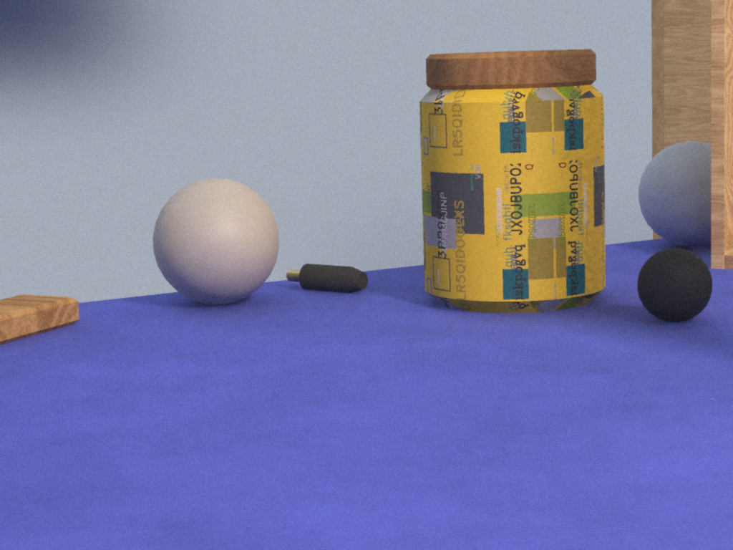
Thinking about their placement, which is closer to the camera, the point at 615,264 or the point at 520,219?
the point at 520,219

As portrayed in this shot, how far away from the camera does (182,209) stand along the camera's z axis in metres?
0.682

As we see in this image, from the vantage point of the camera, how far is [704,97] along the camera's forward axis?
99.97 inches

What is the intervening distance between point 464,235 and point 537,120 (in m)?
0.057

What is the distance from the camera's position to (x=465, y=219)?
65.4 centimetres

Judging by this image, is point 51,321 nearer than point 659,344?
No

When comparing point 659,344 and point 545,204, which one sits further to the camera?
point 545,204

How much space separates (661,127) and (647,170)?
1714 mm

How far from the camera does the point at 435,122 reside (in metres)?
0.660

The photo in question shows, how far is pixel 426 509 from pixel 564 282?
0.283m

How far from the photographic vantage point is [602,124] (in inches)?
26.26

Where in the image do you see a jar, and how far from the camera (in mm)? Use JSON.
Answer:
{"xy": [513, 180], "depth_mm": 644}

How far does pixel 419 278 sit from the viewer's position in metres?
0.763

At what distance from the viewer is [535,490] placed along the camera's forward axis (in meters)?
0.398

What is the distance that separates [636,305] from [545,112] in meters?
0.094

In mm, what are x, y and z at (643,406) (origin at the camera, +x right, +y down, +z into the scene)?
(86, 41, 485)

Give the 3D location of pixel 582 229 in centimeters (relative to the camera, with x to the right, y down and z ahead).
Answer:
(9.1, -1.9, 65.7)

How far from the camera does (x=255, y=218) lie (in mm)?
685
